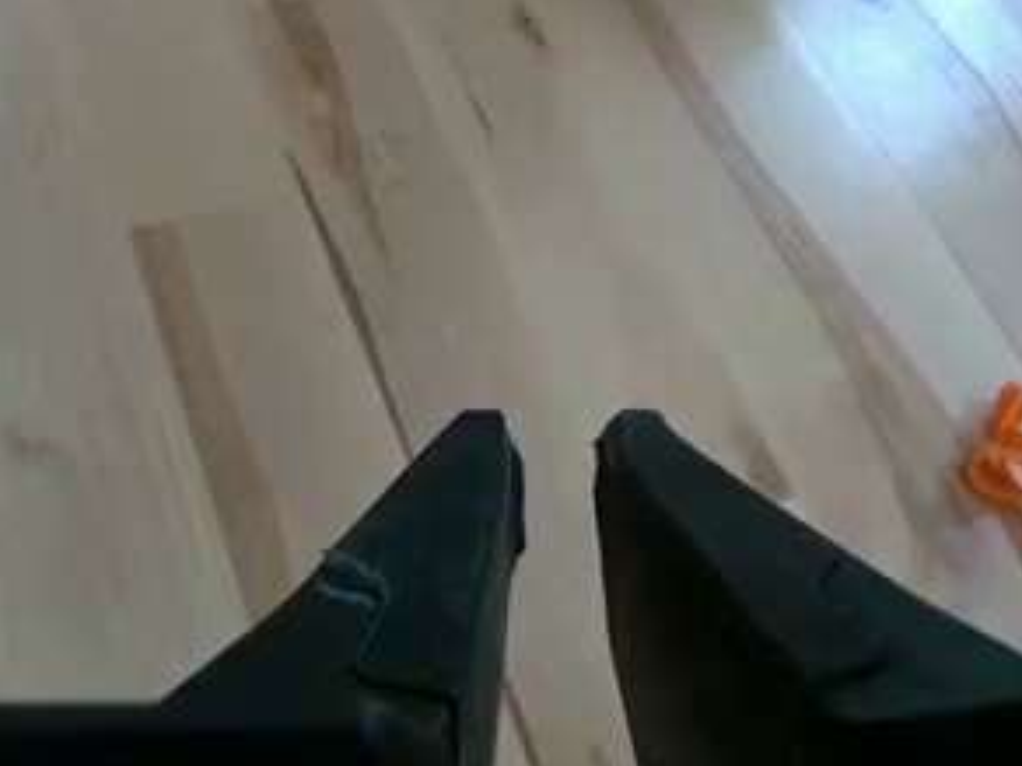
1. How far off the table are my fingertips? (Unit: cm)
13.6 cm
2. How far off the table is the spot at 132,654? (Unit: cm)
0.0 cm
